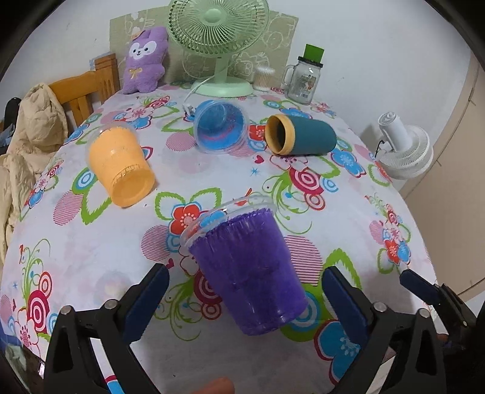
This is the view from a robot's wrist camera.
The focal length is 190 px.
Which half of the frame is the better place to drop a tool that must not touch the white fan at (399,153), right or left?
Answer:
Left.
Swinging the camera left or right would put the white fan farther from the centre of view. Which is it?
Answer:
Left.
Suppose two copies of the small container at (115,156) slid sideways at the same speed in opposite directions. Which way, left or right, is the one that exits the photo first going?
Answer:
Left.
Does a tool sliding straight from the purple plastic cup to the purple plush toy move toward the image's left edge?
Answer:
Yes.
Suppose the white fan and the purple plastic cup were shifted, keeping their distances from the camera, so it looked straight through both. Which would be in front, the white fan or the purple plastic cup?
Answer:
The purple plastic cup.
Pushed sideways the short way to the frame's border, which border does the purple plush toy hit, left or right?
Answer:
Left.
